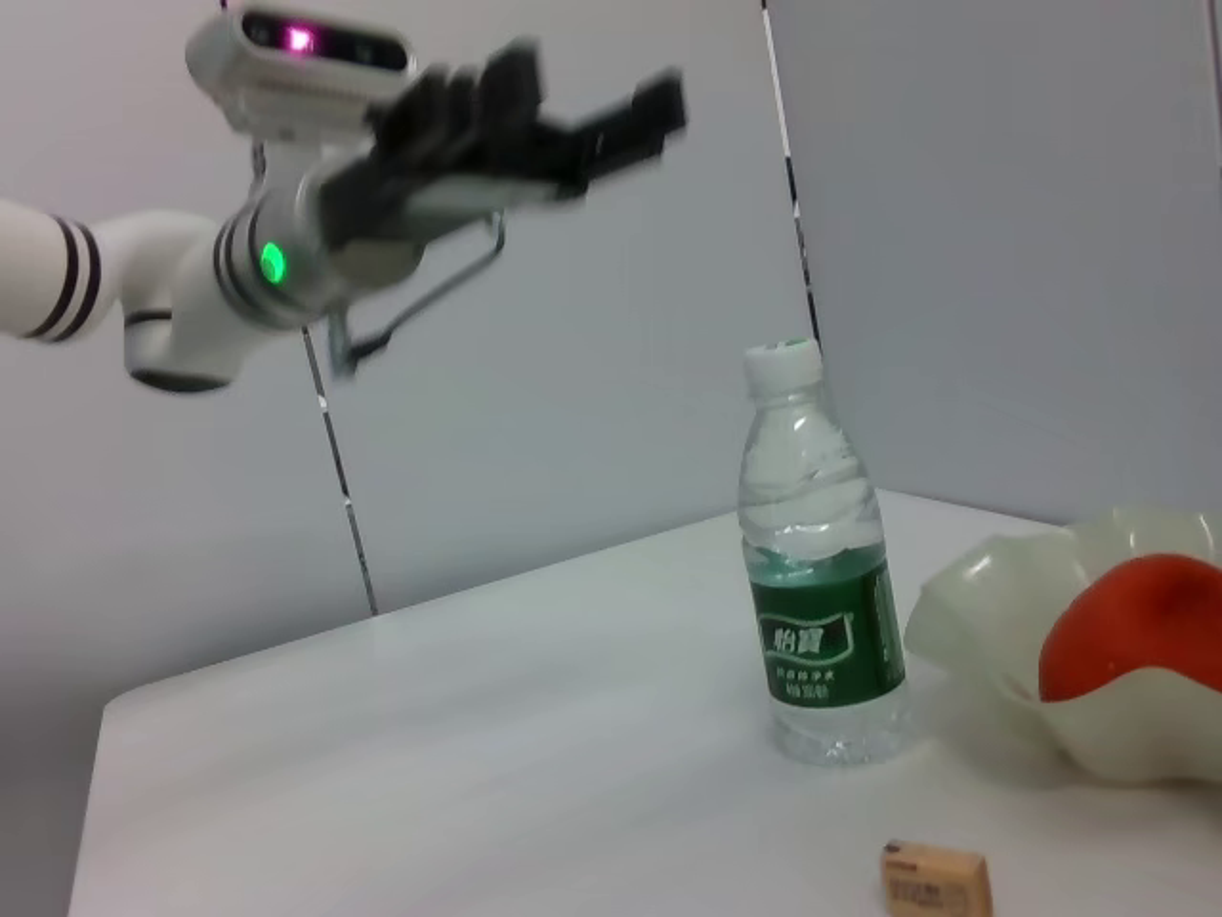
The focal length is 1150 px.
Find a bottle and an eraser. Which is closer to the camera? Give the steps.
Bottle: pixel (827, 572), depth ≈ 47.5 cm
Eraser: pixel (934, 879), depth ≈ 36.9 cm
Comparison: 36.9 < 47.5
Closer: eraser
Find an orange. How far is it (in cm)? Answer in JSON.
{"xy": [1135, 640], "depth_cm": 43.3}
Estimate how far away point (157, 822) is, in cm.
57.8
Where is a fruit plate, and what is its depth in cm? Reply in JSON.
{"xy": [972, 610], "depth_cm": 53.6}
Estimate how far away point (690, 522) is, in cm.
95.7
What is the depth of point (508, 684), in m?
0.670
